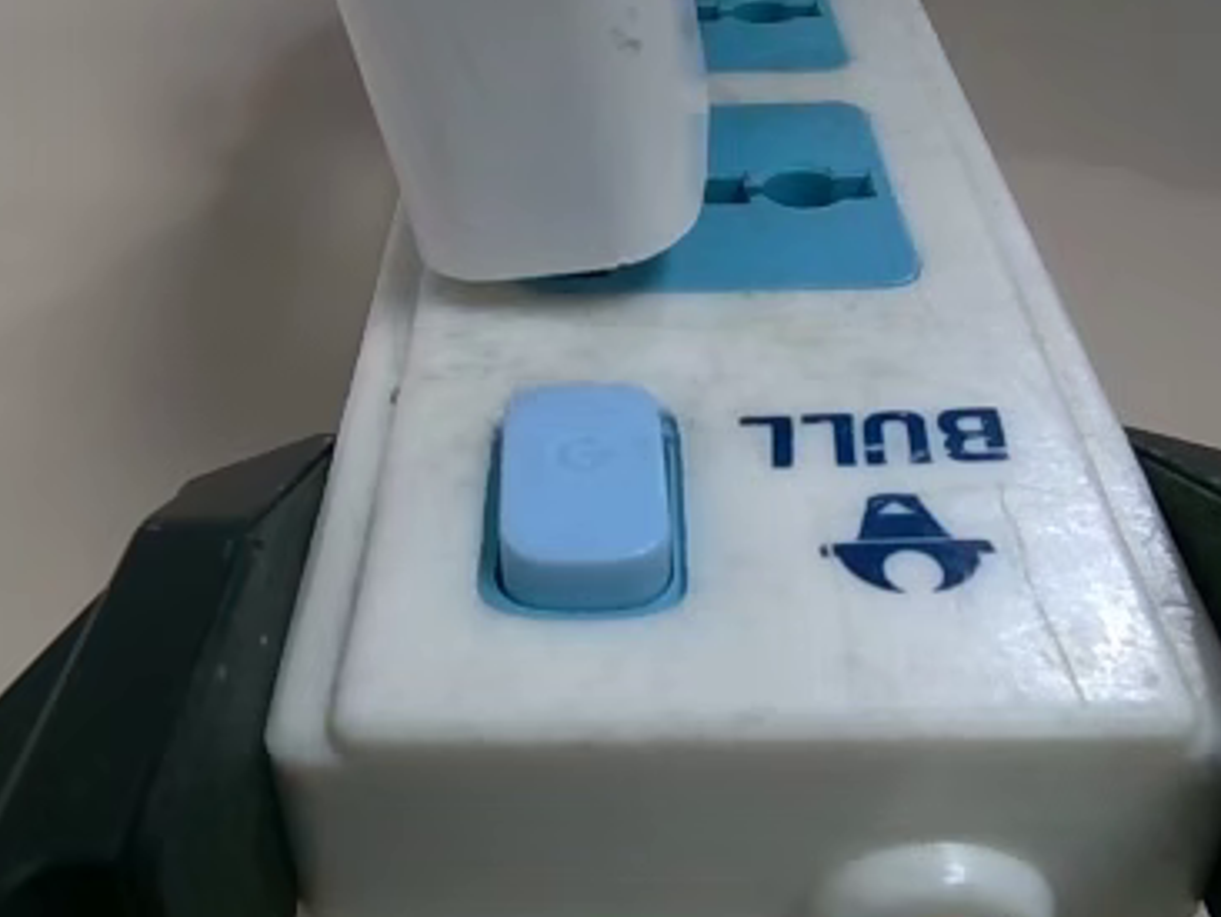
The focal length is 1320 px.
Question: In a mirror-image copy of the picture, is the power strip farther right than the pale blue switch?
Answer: no

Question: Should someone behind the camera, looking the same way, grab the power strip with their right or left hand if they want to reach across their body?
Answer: left

